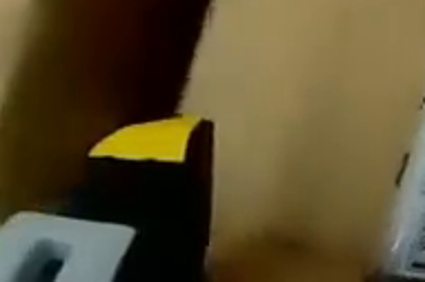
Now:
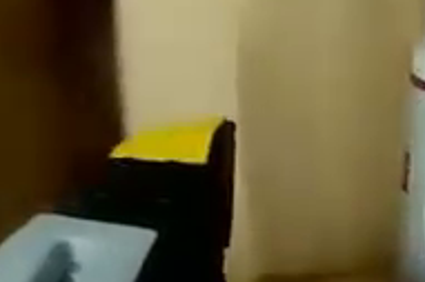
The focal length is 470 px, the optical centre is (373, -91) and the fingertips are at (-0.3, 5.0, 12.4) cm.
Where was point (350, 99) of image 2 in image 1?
[375, 110]
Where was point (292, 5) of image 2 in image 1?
[352, 40]
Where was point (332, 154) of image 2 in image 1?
[349, 149]
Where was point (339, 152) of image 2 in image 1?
[354, 148]
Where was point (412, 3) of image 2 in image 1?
out of view
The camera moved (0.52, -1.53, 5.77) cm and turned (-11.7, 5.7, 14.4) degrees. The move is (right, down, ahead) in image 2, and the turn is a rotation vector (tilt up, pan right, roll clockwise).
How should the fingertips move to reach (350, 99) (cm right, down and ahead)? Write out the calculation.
Same point in image 1: (375, 110)
Lens distortion: noticeable, but triangulation still works here
With the camera's turn undone = (375, 110) rotated by (11.7, -5.7, -14.4) degrees = (365, 4)
Parallax in y = 4 - 99 = -95 px
Pixels from centre = 4 - (-91) = 95 px
Depth = (focal length × move down - pixels from centre × move ahead) / parallax = (470 × (-1.53) - 95 × 5.77) / (-95) = (-719.1 - 548.15) / (-95) = -1267.25 / (-95) = 13.3 cm
Right of the camera ≈ -0.7 cm
Down from the camera ≈ 5.8 cm
From the fingertips = (right, down, depth) - fingertips = (-0.7, 5.8, 13.3) - (-0.3, 5.0, 12.4) = (-0.4, 0.8, 0.9) cm
Would closing now pinch that exact spot? maybe
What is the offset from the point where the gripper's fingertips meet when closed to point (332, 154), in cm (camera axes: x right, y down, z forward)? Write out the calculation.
Same point in image 1: (349, 149)
Lens distortion: noticeable, but triangulation still works here
With the camera's turn undone = (349, 149) rotated by (11.7, -5.7, -14.4) degrees = (351, 44)
Parallax in y = 44 - 154 = -110 px
Pixels from centre = 44 - (-91) = 135 px
Depth = (focal length × move down - pixels from centre × move ahead) / parallax = (470 × (-1.53) - 135 × 5.77) / (-110) = (-719.1 - 778.95) / (-110) = -1498.05 / (-110) = 13.6 cm
Right of the camera ≈ -1.3 cm
Down from the camera ≈ 7.9 cm
From the fingertips = (right, down, depth) - fingertips = (-1.3, 7.9, 13.6) - (-0.3, 5.0, 12.4) = (-1.0, 2.9, 1.2) cm
Would closing now pinch that exact spot? no
